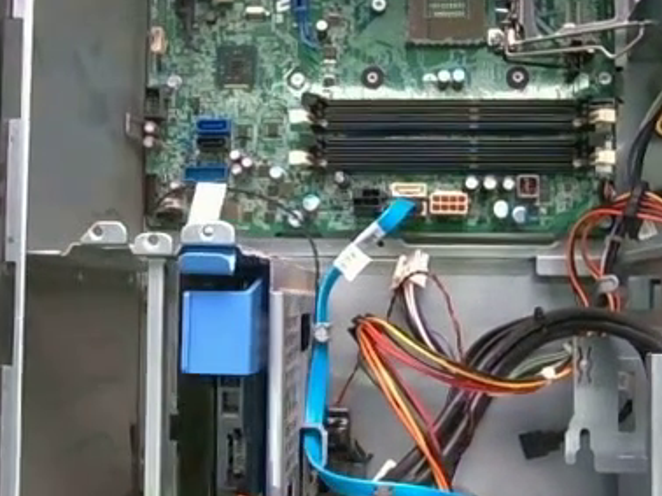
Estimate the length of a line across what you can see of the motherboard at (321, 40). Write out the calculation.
Actual size ≈ 24.0 cm
Edge pixels: (149, 40), (620, 40)
Size in pixels = 620 - 149 = 471 px
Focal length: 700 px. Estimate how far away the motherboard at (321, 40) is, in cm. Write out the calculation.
Depth = focal length × actual size / size in pixels = 700 × 24.0 / 471 = 35.7 cm
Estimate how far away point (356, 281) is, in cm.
36.5
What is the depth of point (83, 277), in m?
0.30
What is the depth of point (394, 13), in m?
0.36
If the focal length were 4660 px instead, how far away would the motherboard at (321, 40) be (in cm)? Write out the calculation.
Depth = focal length × actual size / size in pixels = 4660 × 24.0 / 471 = 237.5 cm
